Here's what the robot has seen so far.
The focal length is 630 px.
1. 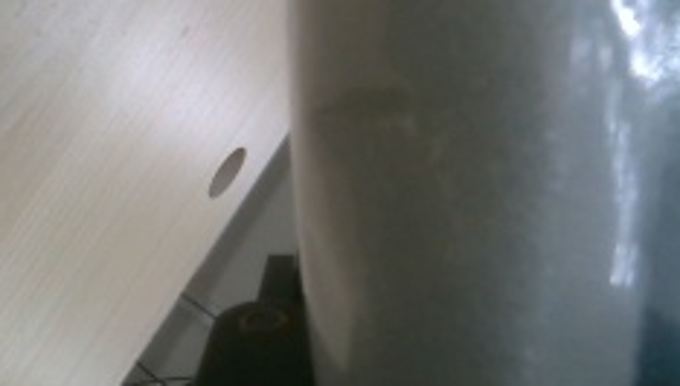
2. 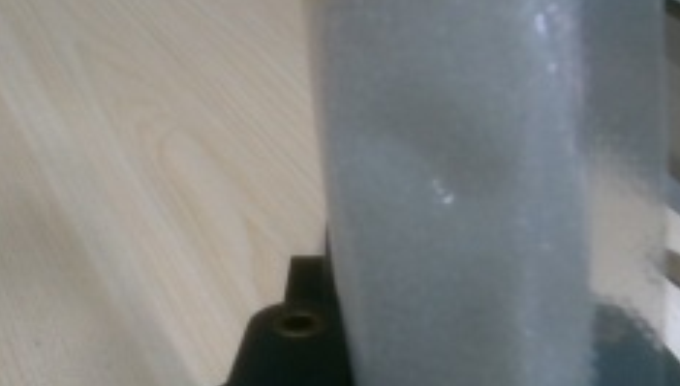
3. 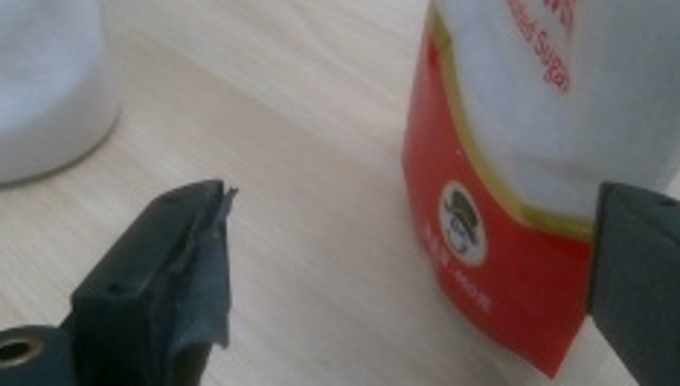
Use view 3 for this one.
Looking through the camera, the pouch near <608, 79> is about 109 mm away.
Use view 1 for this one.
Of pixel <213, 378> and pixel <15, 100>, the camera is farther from pixel <15, 100>.
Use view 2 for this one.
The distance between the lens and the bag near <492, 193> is 56 mm.
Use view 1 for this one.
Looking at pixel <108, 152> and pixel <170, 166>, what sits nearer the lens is pixel <108, 152>.
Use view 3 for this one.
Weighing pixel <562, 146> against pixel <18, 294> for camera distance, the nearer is pixel <562, 146>.
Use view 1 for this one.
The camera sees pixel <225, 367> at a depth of 70 mm.
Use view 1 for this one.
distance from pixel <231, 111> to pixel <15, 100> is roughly 216 mm
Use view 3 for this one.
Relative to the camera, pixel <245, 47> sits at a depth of 282 mm.
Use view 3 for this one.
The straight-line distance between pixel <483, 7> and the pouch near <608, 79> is 46 mm.
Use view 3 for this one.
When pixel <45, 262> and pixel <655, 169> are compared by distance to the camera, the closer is pixel <655, 169>.
